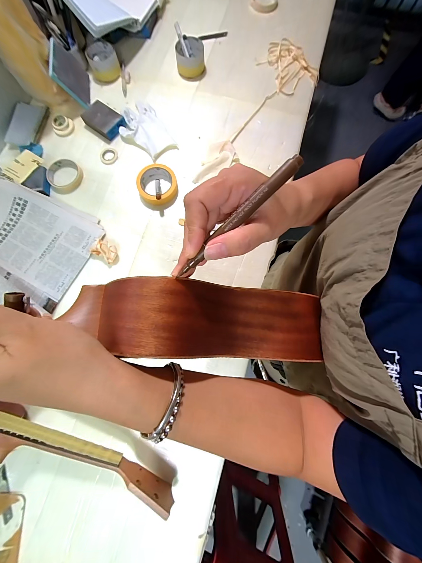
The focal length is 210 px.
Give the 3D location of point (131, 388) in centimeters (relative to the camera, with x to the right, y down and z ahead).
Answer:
(-5.3, 7.1, 13.9)

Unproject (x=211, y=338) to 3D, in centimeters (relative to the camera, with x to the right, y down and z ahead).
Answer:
(0.0, 5.1, 18.7)

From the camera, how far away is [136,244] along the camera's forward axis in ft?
1.716

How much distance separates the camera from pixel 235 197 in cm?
15.4

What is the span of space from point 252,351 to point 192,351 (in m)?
0.066

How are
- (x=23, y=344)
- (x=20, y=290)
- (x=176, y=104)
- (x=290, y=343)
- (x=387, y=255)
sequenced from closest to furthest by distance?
(x=23, y=344) < (x=387, y=255) < (x=290, y=343) < (x=20, y=290) < (x=176, y=104)

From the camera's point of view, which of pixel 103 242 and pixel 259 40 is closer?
pixel 103 242

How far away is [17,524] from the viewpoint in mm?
404

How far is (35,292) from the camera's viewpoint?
0.489 meters

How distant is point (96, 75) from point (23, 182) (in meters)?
0.388

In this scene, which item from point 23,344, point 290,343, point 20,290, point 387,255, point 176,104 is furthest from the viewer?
point 176,104

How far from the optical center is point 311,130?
52.55 inches

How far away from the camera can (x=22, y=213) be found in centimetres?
53.1

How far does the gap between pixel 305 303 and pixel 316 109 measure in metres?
1.655

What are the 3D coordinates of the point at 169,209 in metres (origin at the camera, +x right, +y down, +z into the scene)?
(-0.108, -0.185, 0.538)

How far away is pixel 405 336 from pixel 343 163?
0.253 m

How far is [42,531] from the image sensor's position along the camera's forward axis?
41.6 cm

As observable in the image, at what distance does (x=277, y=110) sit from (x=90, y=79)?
559 mm

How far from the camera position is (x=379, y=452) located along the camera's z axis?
0.158 meters

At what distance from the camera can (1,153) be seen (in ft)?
1.870

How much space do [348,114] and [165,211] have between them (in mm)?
1589

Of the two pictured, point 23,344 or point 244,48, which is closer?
point 23,344

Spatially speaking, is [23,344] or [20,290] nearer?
[23,344]
